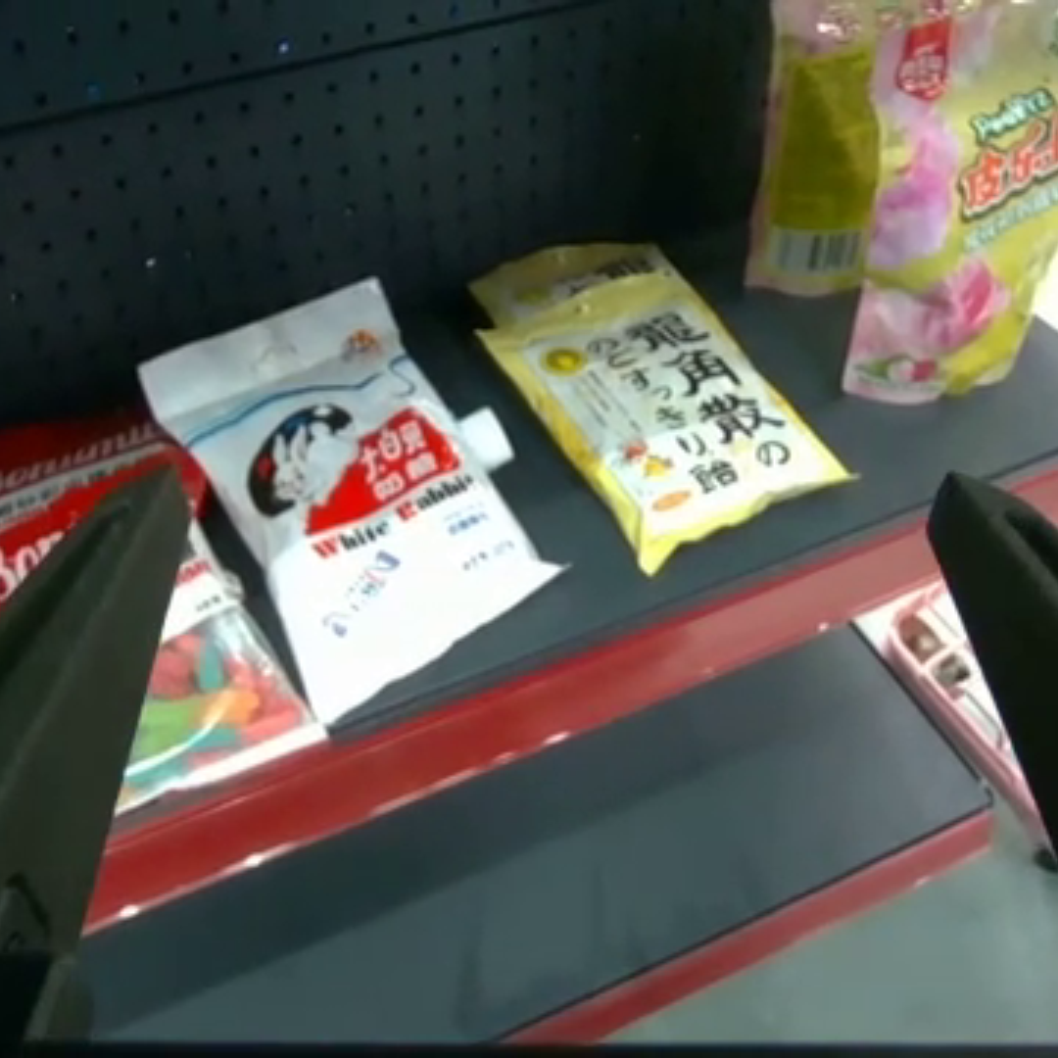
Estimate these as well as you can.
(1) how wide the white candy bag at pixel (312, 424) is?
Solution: Around 4.8 in across.
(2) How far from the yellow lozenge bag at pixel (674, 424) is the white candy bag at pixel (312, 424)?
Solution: Close to 7.5 in.
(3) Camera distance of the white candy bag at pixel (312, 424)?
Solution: Somewhere near 19.4 in.
